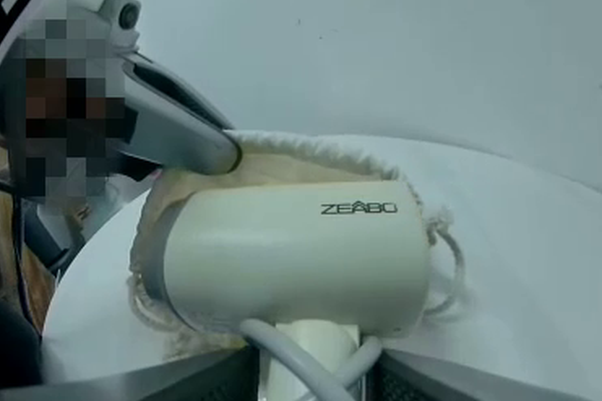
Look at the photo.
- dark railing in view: False
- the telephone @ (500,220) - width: Not in the image
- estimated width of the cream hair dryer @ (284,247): 5.4 centimeters
